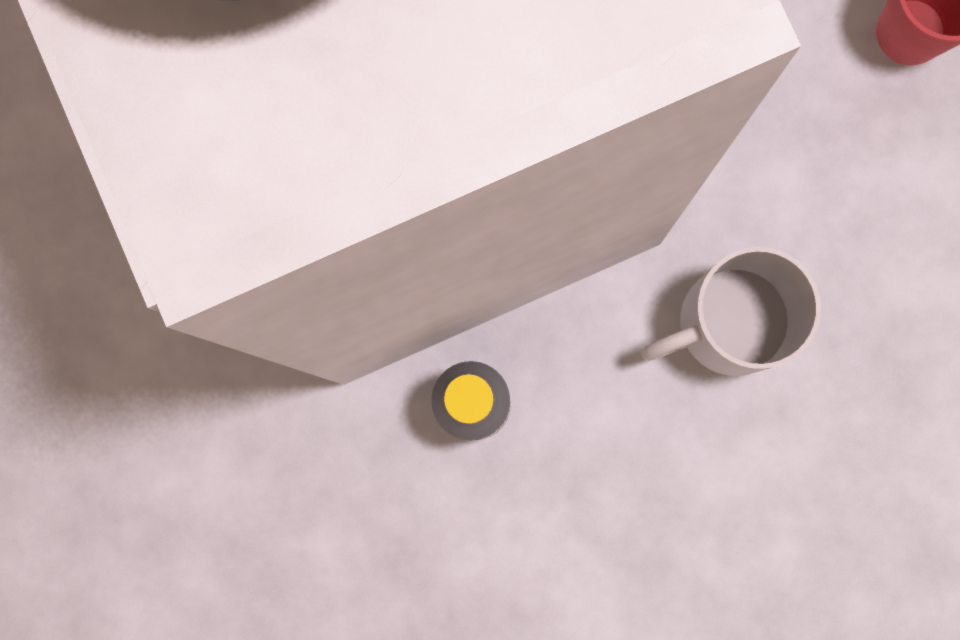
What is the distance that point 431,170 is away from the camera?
491 mm

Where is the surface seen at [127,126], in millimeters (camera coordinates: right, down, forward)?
(-125, -68, 496)

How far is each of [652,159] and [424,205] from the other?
5.63 inches

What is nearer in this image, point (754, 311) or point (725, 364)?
point (725, 364)

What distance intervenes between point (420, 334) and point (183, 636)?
0.938ft

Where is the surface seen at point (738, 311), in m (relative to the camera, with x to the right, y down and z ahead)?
(0.180, -0.006, 0.976)

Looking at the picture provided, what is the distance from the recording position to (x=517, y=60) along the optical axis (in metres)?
0.49

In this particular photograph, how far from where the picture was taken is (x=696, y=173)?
0.70 metres

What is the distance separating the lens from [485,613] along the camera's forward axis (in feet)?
3.17

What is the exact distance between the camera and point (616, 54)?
19.41 inches

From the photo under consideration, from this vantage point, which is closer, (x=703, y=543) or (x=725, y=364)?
(x=725, y=364)

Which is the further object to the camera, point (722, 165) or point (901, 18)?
point (722, 165)

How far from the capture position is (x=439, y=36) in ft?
1.63

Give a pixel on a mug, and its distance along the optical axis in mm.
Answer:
(746, 314), 975 mm

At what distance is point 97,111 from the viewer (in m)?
0.50

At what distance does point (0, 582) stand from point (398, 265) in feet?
1.78

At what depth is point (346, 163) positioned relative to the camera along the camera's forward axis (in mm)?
492
